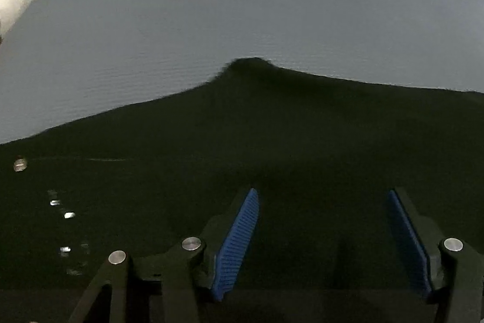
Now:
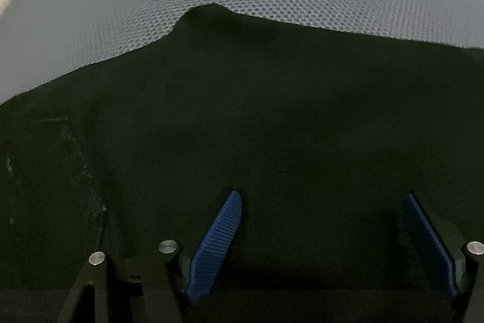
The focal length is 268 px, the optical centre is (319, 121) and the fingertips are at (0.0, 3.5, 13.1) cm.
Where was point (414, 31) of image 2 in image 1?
[419, 74]
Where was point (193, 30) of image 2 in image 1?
[239, 79]
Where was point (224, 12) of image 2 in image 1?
[266, 64]
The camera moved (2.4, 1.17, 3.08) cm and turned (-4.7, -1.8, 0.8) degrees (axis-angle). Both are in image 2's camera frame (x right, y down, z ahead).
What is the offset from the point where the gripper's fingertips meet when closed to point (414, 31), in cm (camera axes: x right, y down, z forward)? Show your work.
Same point in image 1: (419, 74)
Lens distortion: too large to triangulate
Depth ≈ 23.4 cm
Right of the camera ≈ 9.1 cm
Down from the camera ≈ -8.5 cm
Offset = (right, down, depth) - fingertips = (9.1, -8.5, 23.4) - (0.0, 3.5, 13.1) = (9.1, -12.0, 10.3) cm
Would the fingertips close on that exact spot? no
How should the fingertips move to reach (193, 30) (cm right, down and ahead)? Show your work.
Same point in image 1: (239, 79)
Lens distortion: too large to triangulate
Depth ≈ 15.5 cm
Right of the camera ≈ -8.3 cm
Down from the camera ≈ -6.0 cm
Offset = (right, down, depth) - fingertips = (-8.3, -6.0, 15.5) - (0.0, 3.5, 13.1) = (-8.3, -9.5, 2.4) cm
Would the fingertips close on that exact spot? no
